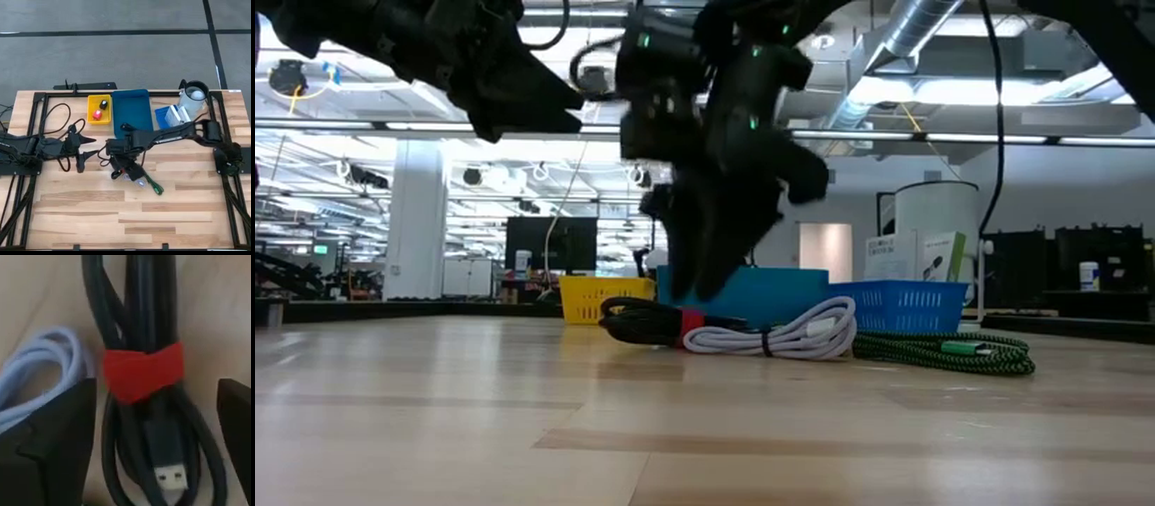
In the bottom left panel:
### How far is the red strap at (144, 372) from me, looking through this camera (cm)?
11.7 cm

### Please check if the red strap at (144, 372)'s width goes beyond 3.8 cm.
no

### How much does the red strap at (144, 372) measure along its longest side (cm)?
2.9 cm

